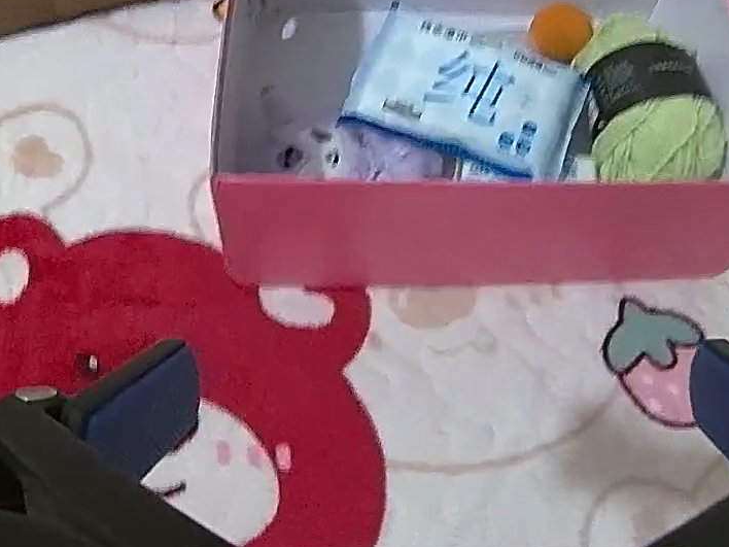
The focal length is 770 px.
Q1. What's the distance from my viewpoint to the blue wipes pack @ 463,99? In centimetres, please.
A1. The camera is 41.3 cm from the blue wipes pack @ 463,99.

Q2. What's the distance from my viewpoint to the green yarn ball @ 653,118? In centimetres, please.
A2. The camera is 40.6 cm from the green yarn ball @ 653,118.

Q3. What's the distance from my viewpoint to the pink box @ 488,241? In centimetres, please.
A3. The camera is 36.5 cm from the pink box @ 488,241.

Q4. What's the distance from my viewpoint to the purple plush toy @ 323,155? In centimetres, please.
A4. The camera is 40.0 cm from the purple plush toy @ 323,155.

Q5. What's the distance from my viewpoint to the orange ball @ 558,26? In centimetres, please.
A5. The camera is 46.5 cm from the orange ball @ 558,26.

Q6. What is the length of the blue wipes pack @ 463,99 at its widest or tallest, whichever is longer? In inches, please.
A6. 5.0 in or so.

